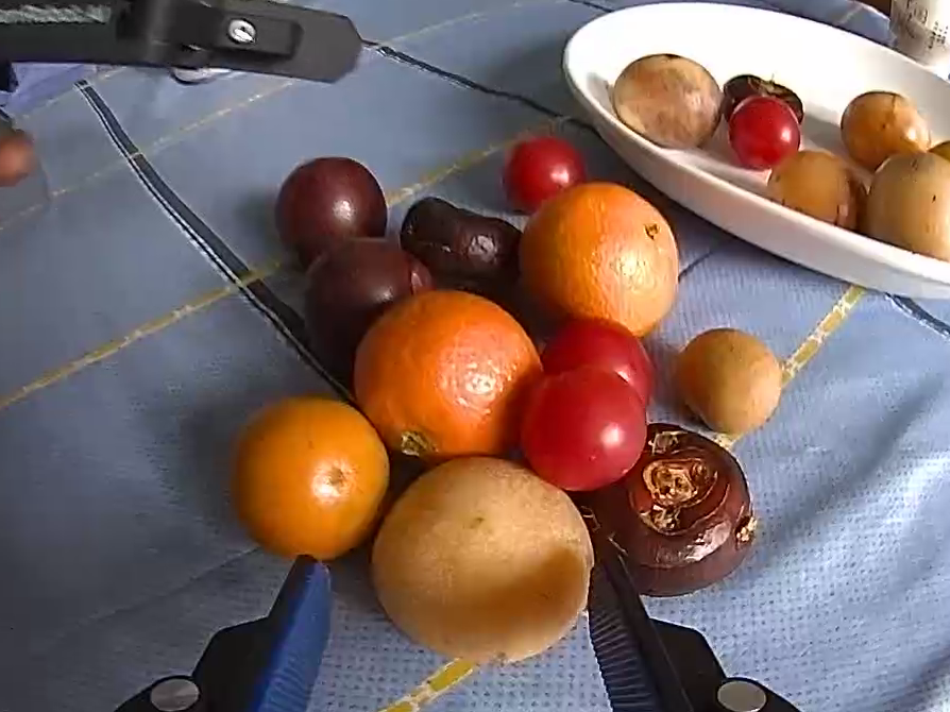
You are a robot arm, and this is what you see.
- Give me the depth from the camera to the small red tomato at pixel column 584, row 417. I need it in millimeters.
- I'd say 133 mm.
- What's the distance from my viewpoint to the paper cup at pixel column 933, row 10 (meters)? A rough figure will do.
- It's 0.31 m away.
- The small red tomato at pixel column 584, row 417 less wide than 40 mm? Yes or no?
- Yes
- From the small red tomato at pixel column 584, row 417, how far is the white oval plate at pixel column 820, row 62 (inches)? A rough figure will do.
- My estimate is 13 in.
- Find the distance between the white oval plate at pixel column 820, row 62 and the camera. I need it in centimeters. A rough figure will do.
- The white oval plate at pixel column 820, row 62 sits about 31 cm away.
